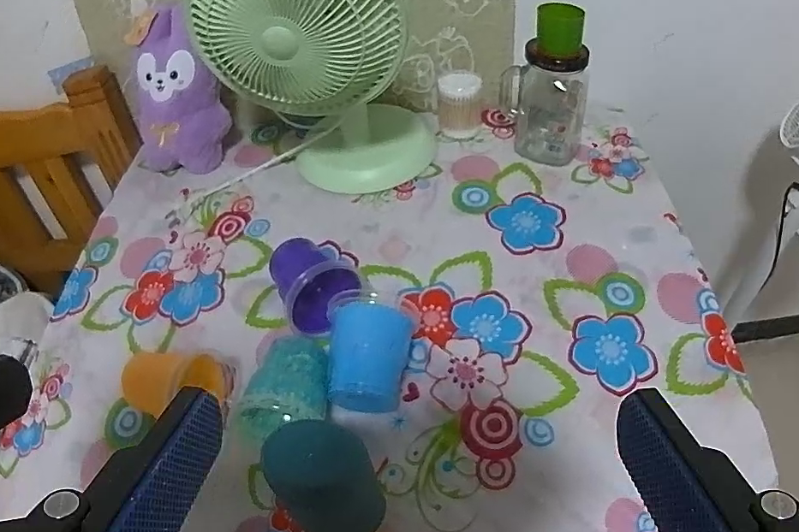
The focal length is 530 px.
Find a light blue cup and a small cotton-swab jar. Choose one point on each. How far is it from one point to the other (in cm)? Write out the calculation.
Light blue cup: at (372, 333), depth ≈ 39.6 cm
Small cotton-swab jar: at (457, 90), depth ≈ 62.7 cm
Gap in the image plane ≈ 27.3 cm
Depth gap = 62.7 - 39.6 = 23.1 cm
Distance = √(gap in the image plane² + depth gap²) = √(27.3² + 23.1²) = 35.8 cm
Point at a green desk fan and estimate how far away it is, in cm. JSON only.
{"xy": [295, 1], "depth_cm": 39.8}
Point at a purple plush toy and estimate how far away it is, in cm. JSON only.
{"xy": [181, 117], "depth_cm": 60.8}
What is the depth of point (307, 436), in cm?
29.0
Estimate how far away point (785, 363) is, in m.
1.19
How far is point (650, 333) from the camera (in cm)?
44.7
